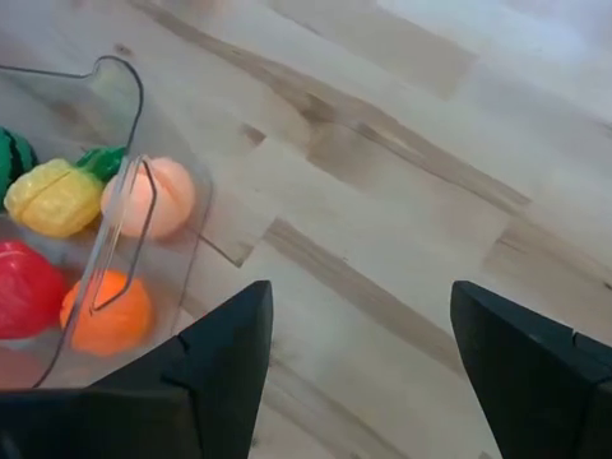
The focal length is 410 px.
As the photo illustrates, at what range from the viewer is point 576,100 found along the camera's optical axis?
0.264 m

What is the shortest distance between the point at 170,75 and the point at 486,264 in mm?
275

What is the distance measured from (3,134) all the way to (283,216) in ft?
0.650

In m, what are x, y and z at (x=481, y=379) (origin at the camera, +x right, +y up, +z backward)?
(0.040, -0.034, -0.092)

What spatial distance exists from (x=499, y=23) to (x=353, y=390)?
0.273m

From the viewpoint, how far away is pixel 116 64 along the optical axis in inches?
13.74

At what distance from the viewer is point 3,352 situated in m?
0.304

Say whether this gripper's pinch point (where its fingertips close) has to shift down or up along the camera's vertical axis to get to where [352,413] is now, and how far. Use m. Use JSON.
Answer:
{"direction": "down", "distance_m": 0.092}

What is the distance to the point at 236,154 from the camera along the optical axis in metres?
0.306

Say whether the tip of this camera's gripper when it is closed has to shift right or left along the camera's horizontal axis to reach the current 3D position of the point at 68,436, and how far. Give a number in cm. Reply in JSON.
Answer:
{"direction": "left", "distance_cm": 3.8}

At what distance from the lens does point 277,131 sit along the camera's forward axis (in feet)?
0.996

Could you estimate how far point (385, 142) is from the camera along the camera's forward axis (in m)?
0.285

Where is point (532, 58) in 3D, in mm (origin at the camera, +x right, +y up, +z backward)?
(158, 120, -277)

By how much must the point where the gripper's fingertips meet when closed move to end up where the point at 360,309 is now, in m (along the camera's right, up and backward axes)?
(0.016, -0.032, -0.153)

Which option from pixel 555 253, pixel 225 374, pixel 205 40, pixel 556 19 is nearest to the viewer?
pixel 225 374

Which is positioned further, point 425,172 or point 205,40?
point 205,40

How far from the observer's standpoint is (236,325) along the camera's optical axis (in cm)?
7.9

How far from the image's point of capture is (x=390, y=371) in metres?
0.248

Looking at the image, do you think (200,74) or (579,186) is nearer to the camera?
(579,186)

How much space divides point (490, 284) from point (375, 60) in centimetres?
17.8

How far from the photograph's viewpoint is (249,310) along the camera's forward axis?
8.7 cm

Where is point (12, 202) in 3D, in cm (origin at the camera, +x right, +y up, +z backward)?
(-18.7, 1.8, -27.6)

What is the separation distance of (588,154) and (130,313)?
0.304 meters

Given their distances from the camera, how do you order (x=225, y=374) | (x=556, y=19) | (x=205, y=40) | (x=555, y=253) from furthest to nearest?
(x=205, y=40) → (x=556, y=19) → (x=555, y=253) → (x=225, y=374)

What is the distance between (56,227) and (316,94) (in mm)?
197

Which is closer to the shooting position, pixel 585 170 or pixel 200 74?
pixel 585 170

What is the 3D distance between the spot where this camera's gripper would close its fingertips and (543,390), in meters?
0.046
